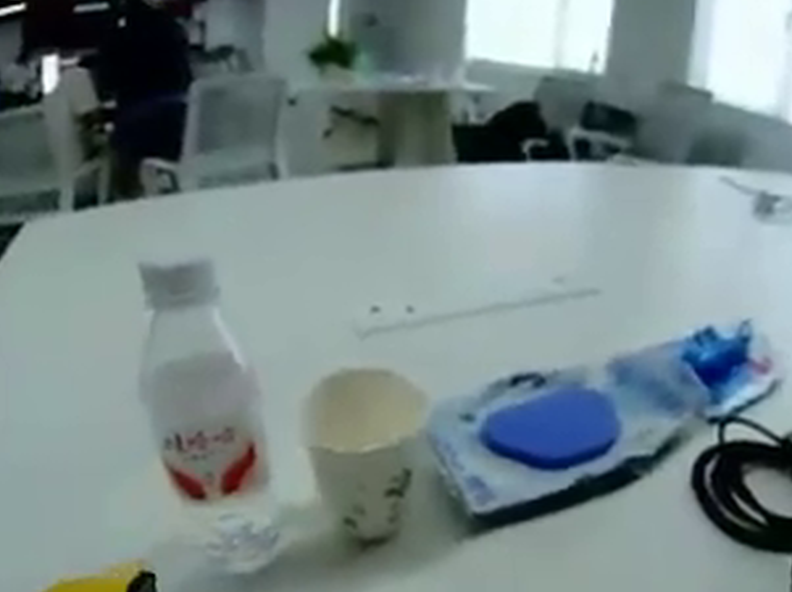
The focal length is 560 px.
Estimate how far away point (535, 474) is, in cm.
35.3
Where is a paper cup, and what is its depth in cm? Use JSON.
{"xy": [364, 451], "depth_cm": 25.9}
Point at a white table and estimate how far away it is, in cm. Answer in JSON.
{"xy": [611, 246], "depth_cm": 78.1}
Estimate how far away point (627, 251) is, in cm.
76.9
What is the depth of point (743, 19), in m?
2.25
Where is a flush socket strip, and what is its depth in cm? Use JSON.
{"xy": [467, 314], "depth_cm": 56.0}
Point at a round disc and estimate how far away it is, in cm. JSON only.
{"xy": [567, 432], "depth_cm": 38.4}
